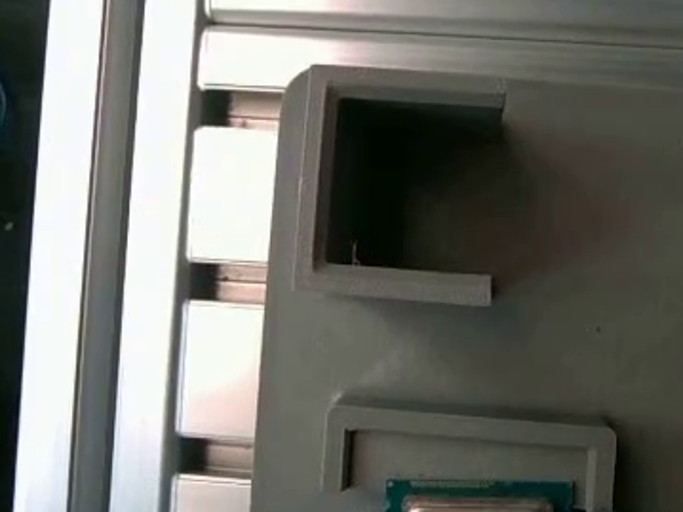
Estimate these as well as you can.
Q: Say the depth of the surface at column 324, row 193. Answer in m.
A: 0.130 m
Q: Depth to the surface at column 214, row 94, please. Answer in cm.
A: 18.2 cm
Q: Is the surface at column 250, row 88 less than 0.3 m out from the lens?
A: yep
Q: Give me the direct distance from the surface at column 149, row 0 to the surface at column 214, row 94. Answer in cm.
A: 2.7 cm
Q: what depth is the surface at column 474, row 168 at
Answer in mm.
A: 162 mm
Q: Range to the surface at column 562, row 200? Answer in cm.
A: 15.9 cm
